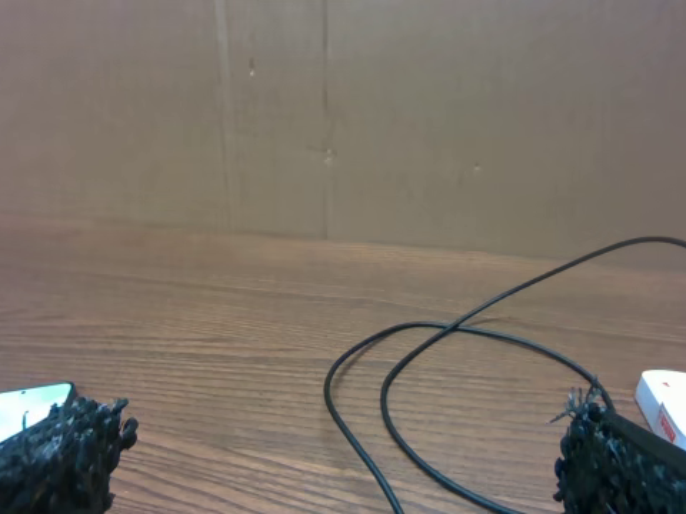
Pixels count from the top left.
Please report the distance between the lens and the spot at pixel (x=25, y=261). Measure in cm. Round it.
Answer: Close to 61 cm.
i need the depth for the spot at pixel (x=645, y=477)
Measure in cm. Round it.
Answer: Estimated at 7 cm.
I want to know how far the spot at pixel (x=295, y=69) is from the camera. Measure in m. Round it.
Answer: I'd estimate 0.58 m.
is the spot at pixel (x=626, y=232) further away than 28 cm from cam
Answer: Yes.
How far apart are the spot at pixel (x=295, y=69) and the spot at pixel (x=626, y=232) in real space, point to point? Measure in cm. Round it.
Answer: Around 46 cm, point to point.
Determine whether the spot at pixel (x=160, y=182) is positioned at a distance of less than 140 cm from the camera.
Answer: Yes.
